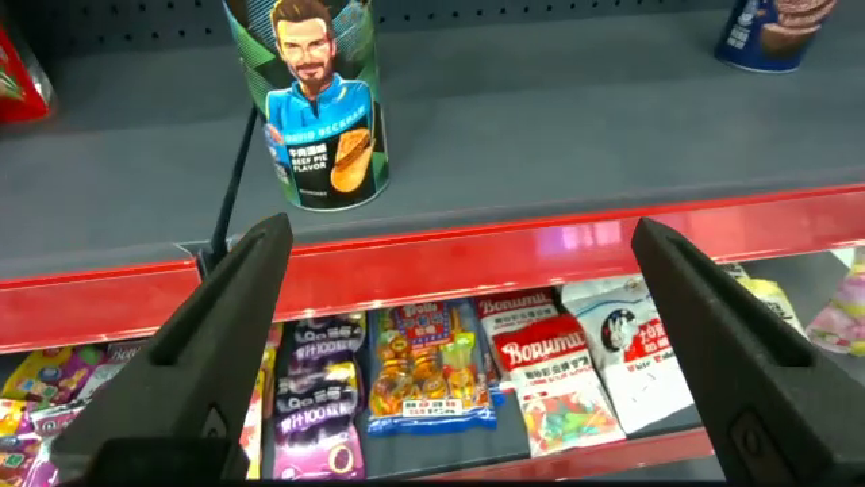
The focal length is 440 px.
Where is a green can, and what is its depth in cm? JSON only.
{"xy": [304, 39], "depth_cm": 18.7}
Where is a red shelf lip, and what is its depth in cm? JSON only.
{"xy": [358, 275], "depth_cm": 24.0}
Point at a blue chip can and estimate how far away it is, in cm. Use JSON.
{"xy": [773, 26], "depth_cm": 34.7}
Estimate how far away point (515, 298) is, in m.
0.694
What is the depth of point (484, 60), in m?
0.398
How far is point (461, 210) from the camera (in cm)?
24.5
